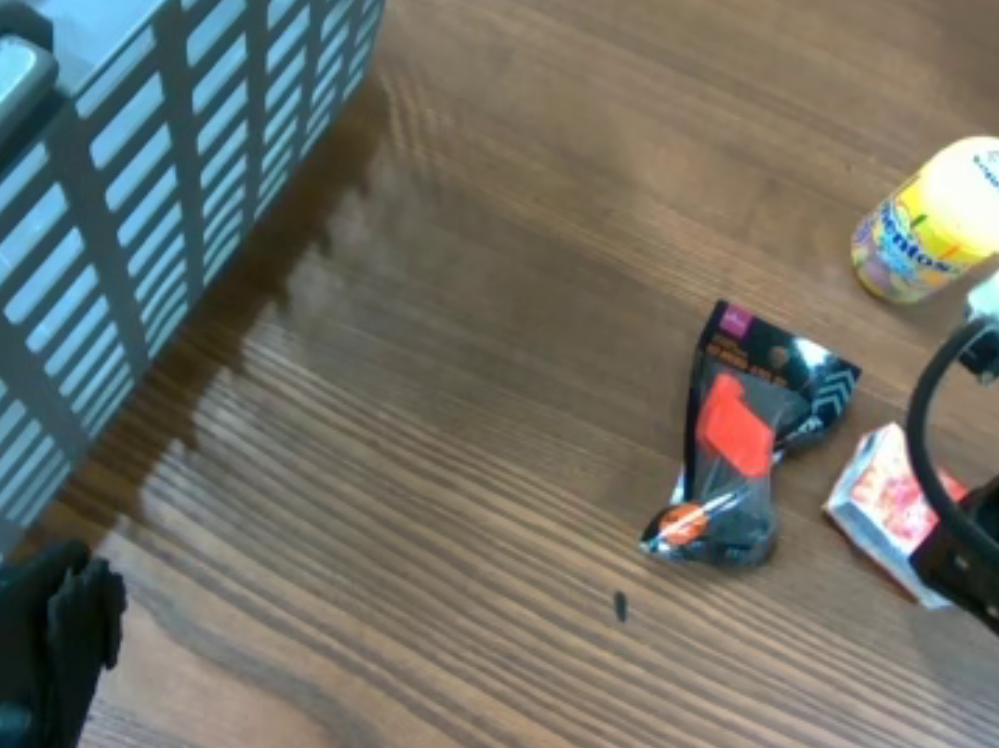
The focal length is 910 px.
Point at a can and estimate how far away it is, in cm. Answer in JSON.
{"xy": [961, 210], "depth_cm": 43.7}
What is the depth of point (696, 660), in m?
0.403
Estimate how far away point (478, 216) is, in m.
0.473
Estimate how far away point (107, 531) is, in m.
0.370
